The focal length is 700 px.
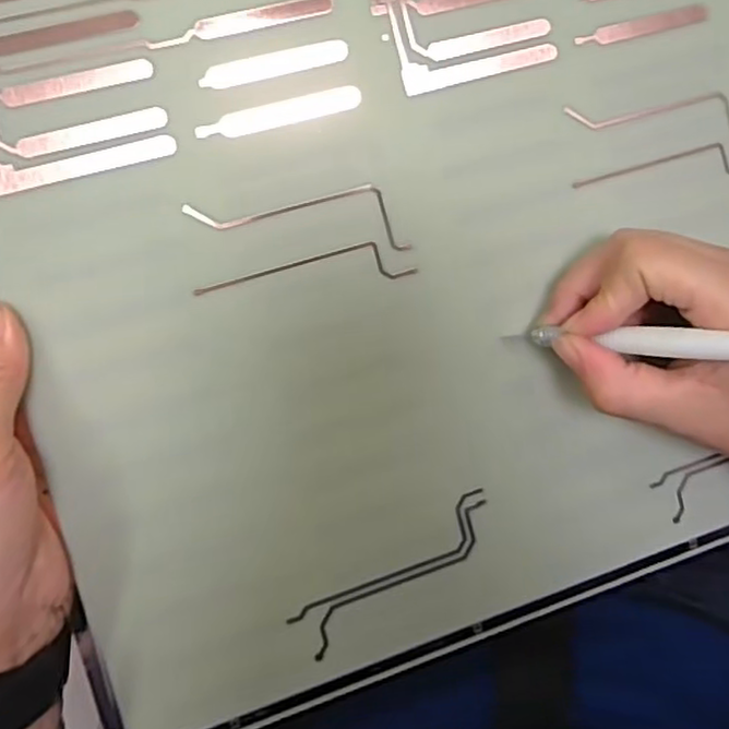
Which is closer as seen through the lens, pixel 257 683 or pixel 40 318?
pixel 40 318

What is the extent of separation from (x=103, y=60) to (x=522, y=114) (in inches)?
6.48

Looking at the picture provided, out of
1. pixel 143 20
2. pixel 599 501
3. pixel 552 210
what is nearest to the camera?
pixel 143 20

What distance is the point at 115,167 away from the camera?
10.28 inches

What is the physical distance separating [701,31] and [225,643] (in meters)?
0.317

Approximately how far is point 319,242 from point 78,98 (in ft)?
0.343

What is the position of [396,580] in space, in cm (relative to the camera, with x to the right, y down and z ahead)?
(1.5, 8.2, 30.9)

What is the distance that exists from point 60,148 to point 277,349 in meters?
0.110

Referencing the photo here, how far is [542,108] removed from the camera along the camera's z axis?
0.272 meters

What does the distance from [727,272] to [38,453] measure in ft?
0.837

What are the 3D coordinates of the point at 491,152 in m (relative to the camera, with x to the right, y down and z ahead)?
(0.052, -0.088, 0.274)

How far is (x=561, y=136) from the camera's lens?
275 mm

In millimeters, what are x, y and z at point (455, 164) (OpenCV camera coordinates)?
(37, -82, 274)

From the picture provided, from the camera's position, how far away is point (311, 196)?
0.272 meters

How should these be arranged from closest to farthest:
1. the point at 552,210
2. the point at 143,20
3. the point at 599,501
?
the point at 143,20
the point at 552,210
the point at 599,501

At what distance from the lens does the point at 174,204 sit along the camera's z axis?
0.875 feet

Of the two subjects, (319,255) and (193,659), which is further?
(193,659)

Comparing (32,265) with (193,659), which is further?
(193,659)

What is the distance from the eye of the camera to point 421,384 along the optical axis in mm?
292

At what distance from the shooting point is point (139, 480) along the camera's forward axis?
28.9cm

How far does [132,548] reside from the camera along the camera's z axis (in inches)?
11.60

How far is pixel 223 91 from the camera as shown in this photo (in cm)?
26.0

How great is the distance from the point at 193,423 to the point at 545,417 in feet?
0.462
